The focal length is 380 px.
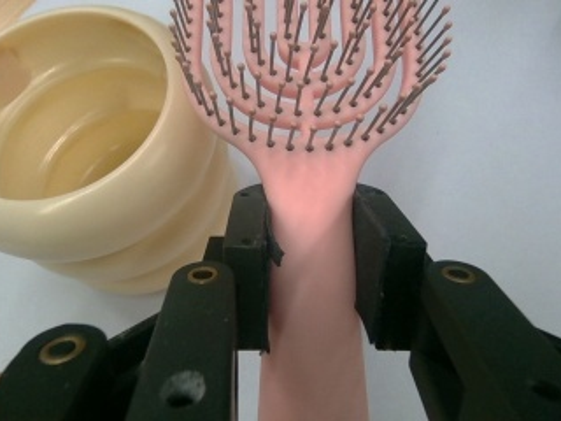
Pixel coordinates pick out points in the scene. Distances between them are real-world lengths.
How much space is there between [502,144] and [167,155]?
200 mm

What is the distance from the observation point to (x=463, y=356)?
5.6 cm

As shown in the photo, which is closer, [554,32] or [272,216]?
[272,216]

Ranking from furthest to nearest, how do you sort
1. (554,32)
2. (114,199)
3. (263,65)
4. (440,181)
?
(554,32)
(440,181)
(114,199)
(263,65)

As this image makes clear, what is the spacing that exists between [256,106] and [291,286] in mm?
45

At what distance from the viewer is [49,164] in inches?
6.80

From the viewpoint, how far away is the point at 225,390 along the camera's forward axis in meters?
0.049

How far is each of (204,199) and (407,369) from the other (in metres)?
0.126

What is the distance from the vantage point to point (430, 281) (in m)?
0.070

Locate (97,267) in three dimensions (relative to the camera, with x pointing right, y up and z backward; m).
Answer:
(-0.071, -0.022, -0.145)

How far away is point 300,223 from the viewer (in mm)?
92

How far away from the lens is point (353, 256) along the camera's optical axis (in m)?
0.097

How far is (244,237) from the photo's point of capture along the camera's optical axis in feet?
0.253

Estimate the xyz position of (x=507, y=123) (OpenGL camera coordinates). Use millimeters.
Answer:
(137, 53, -234)

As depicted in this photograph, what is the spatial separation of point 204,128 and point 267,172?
0.167ft

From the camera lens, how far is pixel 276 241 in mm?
92

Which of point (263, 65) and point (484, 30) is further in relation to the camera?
point (484, 30)
